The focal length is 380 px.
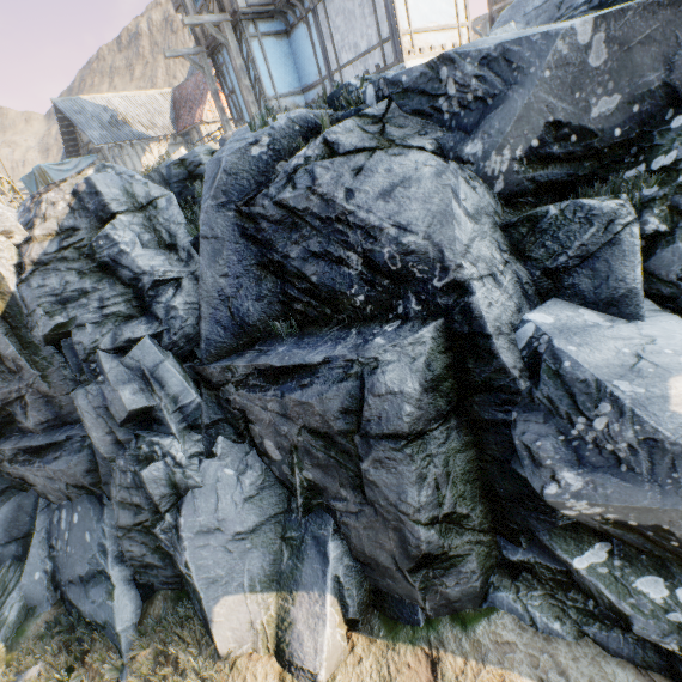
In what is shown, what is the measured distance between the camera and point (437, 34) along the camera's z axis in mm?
10408

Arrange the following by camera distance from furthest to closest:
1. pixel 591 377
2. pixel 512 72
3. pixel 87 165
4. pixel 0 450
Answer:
pixel 87 165 → pixel 0 450 → pixel 512 72 → pixel 591 377

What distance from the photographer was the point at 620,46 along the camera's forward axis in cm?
487

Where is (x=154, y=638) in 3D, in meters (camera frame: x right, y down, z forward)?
(-3.26, 5.22, 6.85)

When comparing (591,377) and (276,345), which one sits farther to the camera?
(276,345)

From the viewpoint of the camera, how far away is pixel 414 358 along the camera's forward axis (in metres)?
5.23

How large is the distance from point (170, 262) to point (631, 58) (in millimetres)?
7837

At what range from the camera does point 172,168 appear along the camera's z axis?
8326 mm

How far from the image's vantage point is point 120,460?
703 centimetres

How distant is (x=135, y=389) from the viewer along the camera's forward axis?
6842 mm

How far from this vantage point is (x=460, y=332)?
17.5 ft

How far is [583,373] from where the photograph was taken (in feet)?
15.2

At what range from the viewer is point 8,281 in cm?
710

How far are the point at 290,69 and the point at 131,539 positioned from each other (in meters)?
14.6

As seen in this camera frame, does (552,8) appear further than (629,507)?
Yes

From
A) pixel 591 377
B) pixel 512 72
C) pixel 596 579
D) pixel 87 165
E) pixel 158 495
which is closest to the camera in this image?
pixel 591 377

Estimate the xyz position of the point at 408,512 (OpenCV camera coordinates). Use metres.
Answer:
(0.94, 2.39, 5.36)

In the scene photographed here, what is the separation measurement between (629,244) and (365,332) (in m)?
3.90

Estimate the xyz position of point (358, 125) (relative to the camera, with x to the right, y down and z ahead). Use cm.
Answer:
(27, -340, 597)

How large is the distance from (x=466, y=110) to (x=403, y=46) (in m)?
6.12

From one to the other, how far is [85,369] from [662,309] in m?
9.73

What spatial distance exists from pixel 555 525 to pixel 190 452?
20.1 feet

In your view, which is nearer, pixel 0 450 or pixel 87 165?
pixel 0 450
